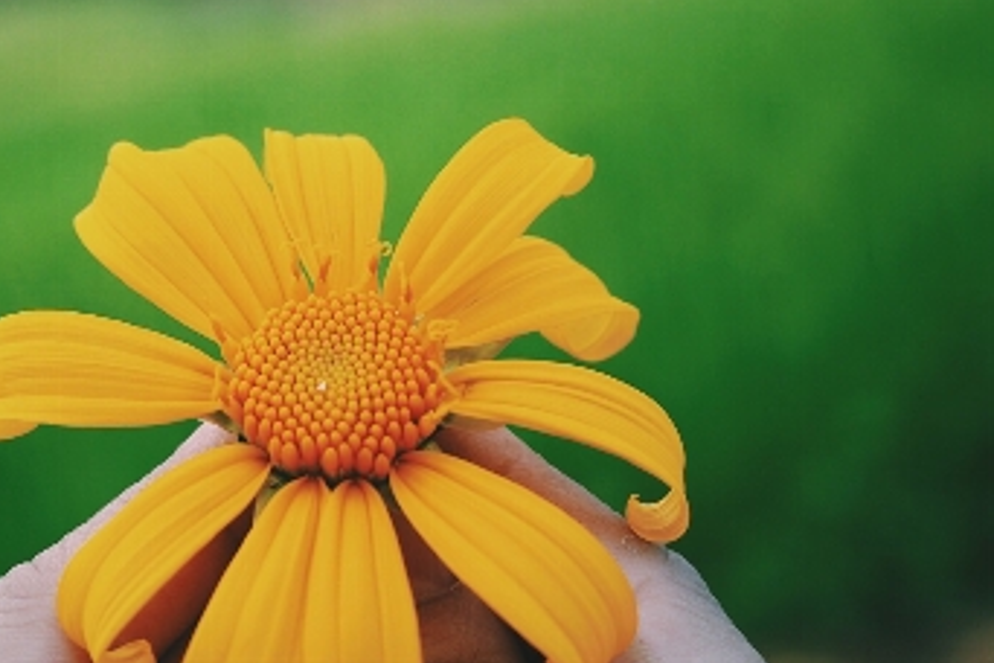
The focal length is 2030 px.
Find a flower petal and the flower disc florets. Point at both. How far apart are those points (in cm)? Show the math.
Flower petal: pixel (521, 565), depth ~ 22.3 cm
Flower disc florets: pixel (335, 385), depth ~ 23.4 cm
Offset in the image plane ~ 2.8 cm
Depth offset = 23.4 - 22.3 = 1.1 cm
Distance = sqrt(offset in the image plane**2 + depth offset**2) = sqrt(2.8**2 + 1.1**2) = 3.0 cm
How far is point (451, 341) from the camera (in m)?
0.245
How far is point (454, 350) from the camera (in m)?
0.246
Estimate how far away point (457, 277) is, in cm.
25.1
